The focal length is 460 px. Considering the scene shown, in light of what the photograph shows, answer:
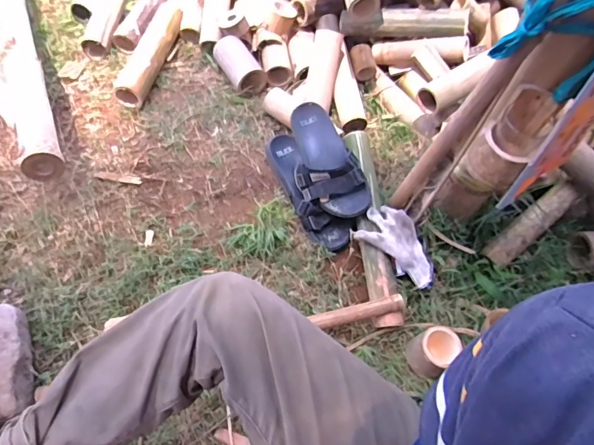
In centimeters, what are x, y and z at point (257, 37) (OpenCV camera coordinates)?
(-9.9, -46.6, 115.2)

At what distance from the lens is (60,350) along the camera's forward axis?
0.817 m

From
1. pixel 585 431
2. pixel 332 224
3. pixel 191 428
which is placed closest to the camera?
pixel 585 431

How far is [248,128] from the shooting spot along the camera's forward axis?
3.447ft

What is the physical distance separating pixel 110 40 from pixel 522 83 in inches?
37.94

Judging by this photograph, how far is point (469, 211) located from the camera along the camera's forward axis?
3.083 feet

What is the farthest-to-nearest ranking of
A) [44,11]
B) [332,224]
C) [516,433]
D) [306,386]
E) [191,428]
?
1. [44,11]
2. [332,224]
3. [191,428]
4. [306,386]
5. [516,433]

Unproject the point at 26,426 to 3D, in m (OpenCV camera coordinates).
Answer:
(-0.317, 0.239, 0.537)

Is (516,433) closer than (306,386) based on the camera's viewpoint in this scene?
Yes

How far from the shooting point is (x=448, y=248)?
36.92 inches

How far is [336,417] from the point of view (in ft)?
1.636

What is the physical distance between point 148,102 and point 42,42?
34.6 centimetres

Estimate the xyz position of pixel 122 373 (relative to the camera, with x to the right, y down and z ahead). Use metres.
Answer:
(-0.203, 0.176, 0.532)

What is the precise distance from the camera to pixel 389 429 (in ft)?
1.667

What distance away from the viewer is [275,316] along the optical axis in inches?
19.93

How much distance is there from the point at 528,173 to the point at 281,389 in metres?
0.464

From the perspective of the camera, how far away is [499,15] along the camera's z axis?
1.154 m

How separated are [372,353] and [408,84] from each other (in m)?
0.622

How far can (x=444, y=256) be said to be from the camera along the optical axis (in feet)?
3.120

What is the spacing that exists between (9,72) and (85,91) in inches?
6.37

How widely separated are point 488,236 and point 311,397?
636 millimetres

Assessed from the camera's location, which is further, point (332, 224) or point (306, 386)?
point (332, 224)

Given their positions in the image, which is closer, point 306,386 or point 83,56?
point 306,386
